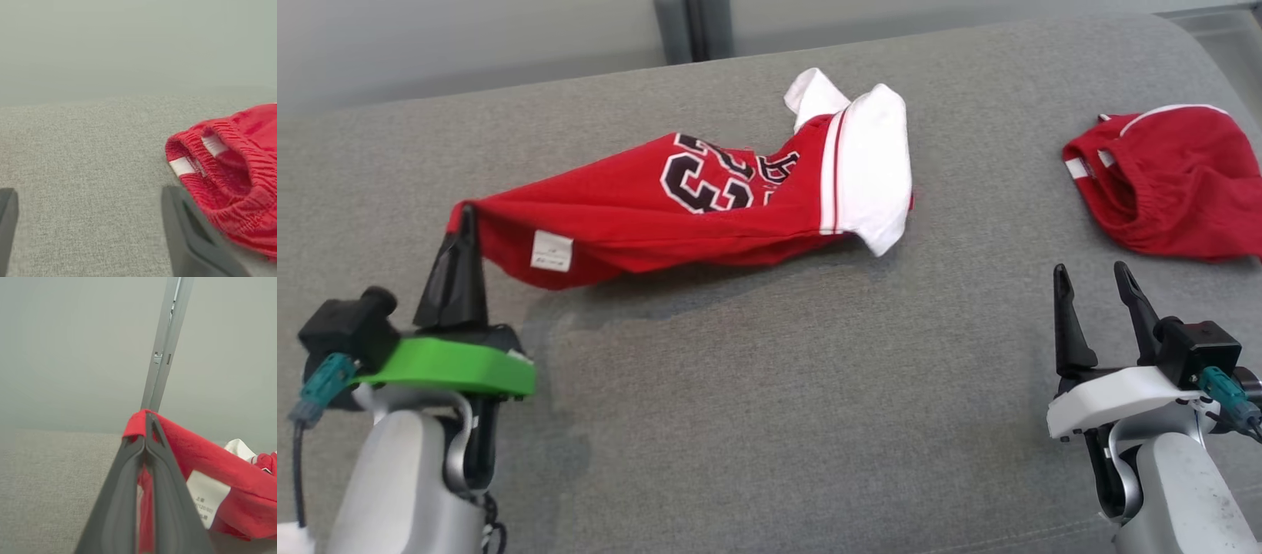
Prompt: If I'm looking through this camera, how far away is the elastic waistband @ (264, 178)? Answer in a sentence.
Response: Along the camera's viewing axis, the elastic waistband @ (264, 178) is 20.7 centimeters out.

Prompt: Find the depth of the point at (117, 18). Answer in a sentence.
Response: The point at (117, 18) appears at a camera distance of 68.2 centimeters.

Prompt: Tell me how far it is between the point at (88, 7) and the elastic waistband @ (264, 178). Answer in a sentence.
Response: Going straight from the point at (88, 7) to the elastic waistband @ (264, 178) covers 54.2 centimeters.

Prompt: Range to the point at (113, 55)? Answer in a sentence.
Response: The camera's distance to the point at (113, 55) comes out to 71.6 centimeters.

